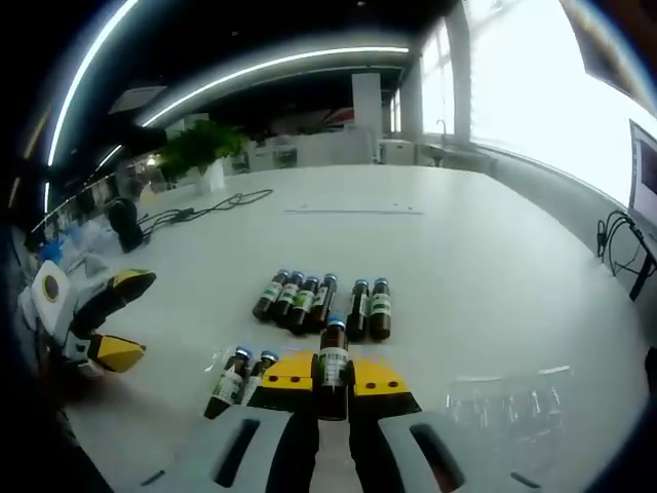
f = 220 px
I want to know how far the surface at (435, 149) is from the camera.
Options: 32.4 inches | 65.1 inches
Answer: 65.1 inches
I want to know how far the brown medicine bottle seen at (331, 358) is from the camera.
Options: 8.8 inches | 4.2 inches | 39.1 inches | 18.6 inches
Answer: 4.2 inches
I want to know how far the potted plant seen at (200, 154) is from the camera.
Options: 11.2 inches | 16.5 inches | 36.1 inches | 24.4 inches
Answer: 24.4 inches
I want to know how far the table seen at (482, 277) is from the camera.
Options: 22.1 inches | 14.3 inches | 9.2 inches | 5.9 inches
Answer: 9.2 inches
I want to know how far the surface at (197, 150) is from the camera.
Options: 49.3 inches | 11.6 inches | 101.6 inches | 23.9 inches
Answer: 23.9 inches
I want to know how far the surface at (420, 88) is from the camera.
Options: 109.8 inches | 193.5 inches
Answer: 109.8 inches
